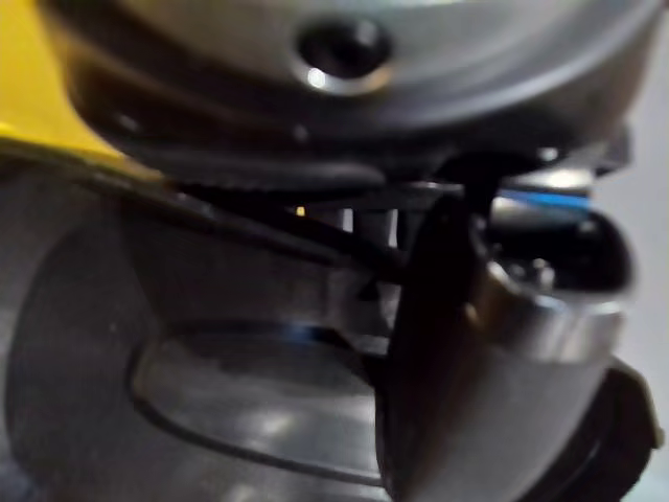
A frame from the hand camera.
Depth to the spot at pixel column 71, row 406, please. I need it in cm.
The depth is 10 cm.
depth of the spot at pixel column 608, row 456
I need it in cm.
Close to 13 cm.
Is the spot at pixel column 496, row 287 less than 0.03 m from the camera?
no
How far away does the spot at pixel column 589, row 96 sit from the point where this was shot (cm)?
It's roughly 5 cm from the lens.
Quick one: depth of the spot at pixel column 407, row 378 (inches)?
3 in from the camera.
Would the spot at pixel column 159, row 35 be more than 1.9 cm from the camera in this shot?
yes
